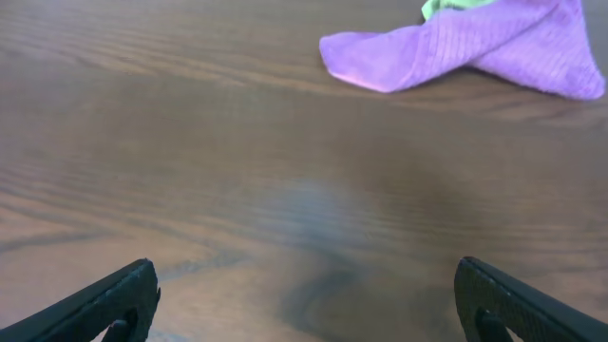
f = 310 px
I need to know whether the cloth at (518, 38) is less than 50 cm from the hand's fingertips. Yes.
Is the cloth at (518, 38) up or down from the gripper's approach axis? Up.
